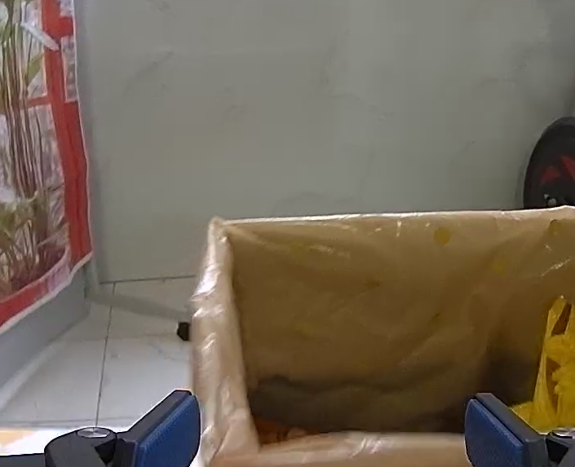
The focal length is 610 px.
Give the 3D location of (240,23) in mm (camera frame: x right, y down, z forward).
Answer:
(-111, -472, 1311)

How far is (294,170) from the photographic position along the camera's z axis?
1.478 metres

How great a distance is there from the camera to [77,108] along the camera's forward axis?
3.783ft

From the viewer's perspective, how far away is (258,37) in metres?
1.333

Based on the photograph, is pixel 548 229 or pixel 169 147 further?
pixel 169 147

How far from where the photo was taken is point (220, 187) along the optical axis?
1.455m

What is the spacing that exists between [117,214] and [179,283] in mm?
231

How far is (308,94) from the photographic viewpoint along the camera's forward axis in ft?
4.625

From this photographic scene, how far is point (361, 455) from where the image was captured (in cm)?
16.6

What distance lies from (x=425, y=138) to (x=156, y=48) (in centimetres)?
69.7

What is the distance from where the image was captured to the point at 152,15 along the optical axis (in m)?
1.258

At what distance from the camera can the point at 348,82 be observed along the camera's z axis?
1416 millimetres

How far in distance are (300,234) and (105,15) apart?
1111 millimetres

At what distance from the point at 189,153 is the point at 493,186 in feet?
2.676

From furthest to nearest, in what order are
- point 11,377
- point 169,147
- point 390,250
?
point 169,147
point 11,377
point 390,250

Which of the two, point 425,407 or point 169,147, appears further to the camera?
point 169,147

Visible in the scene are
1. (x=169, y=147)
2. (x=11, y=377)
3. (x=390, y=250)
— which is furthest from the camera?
(x=169, y=147)

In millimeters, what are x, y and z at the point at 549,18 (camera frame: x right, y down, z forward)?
(680, -577, 1432)

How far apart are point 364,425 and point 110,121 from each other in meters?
1.136

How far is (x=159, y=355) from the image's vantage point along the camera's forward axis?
4.104 feet

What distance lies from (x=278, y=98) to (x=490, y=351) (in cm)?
113.3

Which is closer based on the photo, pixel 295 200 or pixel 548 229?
pixel 548 229

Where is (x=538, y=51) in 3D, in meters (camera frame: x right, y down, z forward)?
(0.655, -0.488, 1.464)
